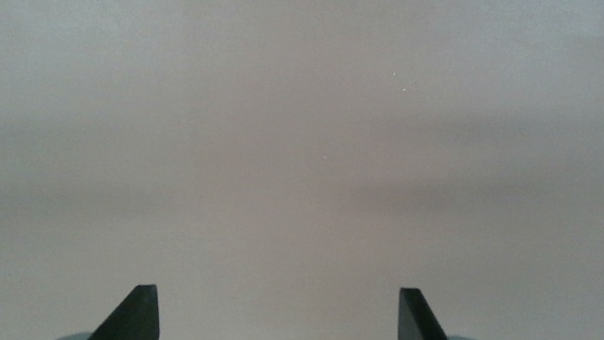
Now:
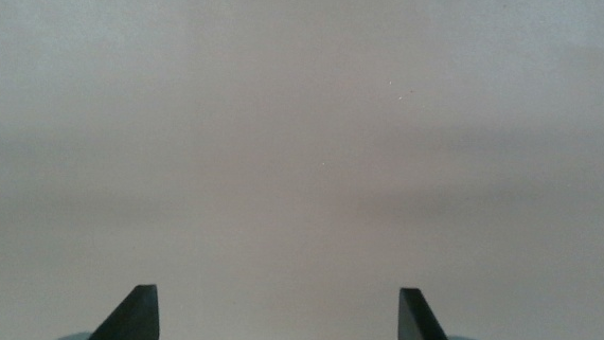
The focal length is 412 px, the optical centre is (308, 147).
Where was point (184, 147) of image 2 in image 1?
[181, 140]
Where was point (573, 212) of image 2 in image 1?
[580, 207]
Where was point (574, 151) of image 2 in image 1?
[583, 145]
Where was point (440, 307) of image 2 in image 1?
[442, 303]
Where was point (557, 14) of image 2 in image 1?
[568, 2]
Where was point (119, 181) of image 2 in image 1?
[114, 175]
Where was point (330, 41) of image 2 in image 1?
[331, 30]
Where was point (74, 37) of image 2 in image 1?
[66, 25]
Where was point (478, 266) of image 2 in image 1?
[482, 262]
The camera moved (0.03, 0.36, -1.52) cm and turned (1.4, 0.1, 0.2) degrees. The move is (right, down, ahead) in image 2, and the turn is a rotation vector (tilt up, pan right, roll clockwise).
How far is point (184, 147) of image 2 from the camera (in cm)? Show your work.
Same point in image 1: (181, 140)
Lens distortion: small
Corrected for the turn = (181, 140) rotated by (-1.4, -0.1, -0.2) degrees = (180, 151)
Parallax in x = 180 - 184 = -4 px, too small to triangulate
Estimated depth ≈ 51.5 cm
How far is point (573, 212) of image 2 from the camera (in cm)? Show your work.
Same point in image 1: (580, 207)
Lens distortion: small
Corrected for the turn = (580, 207) rotated by (-1.4, -0.1, -0.2) degrees = (580, 216)
Parallax in x = 580 - 573 = 7 px, too small to triangulate
Estimated depth ≈ 55.1 cm
